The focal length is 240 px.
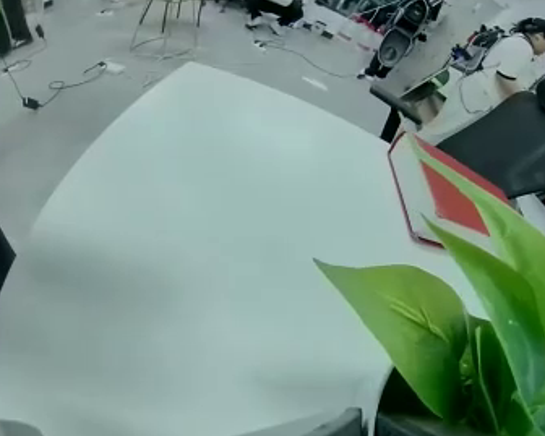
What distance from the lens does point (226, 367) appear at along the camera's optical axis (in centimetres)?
15.2

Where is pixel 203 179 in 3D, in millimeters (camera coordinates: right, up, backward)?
(-64, 37, -248)

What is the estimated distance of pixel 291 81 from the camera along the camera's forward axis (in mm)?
2399

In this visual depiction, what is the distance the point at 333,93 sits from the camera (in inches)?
99.37

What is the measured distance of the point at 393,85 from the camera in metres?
3.304

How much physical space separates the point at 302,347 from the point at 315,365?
1.7 cm

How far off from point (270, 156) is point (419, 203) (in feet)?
0.613

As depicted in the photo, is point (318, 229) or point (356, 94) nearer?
point (318, 229)

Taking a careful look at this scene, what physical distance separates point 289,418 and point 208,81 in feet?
1.327

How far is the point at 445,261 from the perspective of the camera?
0.859 ft

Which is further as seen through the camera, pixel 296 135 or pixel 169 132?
pixel 296 135

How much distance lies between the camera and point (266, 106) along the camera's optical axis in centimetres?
35.4

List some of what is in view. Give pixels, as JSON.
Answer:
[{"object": "leaves", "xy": [511, 313]}]

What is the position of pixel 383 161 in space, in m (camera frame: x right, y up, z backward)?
(0.161, 0.094, -0.356)

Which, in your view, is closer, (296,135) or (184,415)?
(184,415)

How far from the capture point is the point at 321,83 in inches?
101.94

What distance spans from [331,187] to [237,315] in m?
0.179

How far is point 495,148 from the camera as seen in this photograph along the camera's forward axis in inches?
23.97
